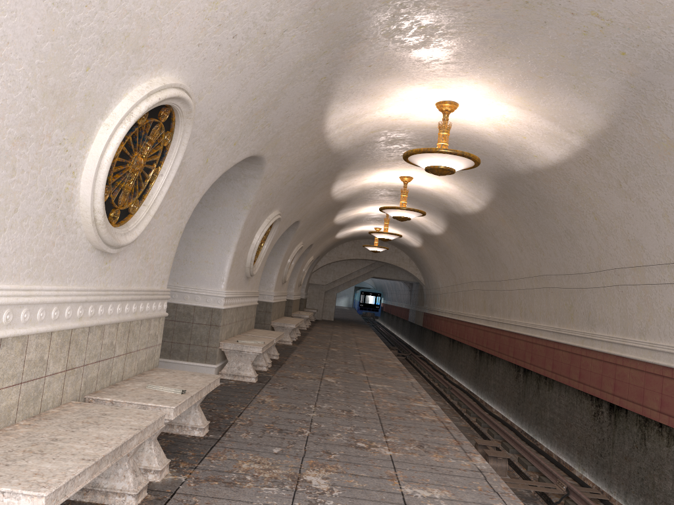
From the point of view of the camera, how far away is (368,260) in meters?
27.7

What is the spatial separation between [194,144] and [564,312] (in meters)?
7.77

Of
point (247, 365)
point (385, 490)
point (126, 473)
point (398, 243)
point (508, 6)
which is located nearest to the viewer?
point (126, 473)

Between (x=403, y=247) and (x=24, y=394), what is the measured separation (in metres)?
22.9

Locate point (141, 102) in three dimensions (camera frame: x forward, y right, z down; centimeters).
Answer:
(345, -116, -89)

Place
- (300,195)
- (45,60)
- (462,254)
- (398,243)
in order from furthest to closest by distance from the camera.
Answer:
1. (398,243)
2. (462,254)
3. (300,195)
4. (45,60)

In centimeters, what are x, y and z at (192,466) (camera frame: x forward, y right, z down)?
(425, -105, 156)

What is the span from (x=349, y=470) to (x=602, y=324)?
5.72 metres

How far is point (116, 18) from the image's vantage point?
2867 millimetres

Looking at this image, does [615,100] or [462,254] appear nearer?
[615,100]

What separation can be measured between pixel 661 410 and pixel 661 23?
15.1ft

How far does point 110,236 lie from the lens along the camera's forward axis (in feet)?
12.1

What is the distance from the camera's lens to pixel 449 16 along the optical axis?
17.3ft

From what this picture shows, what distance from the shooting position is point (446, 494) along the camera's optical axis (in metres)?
4.29

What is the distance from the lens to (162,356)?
26.6 feet

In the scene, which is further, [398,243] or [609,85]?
[398,243]

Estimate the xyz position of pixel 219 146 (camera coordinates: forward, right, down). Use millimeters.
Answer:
(5330, -1073, -971)

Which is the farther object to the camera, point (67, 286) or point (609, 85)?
point (609, 85)

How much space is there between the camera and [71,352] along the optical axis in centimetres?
362

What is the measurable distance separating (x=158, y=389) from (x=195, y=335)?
12.7ft

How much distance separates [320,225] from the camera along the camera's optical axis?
16.3 metres

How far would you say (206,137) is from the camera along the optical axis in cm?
491

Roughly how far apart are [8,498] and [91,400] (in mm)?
1729
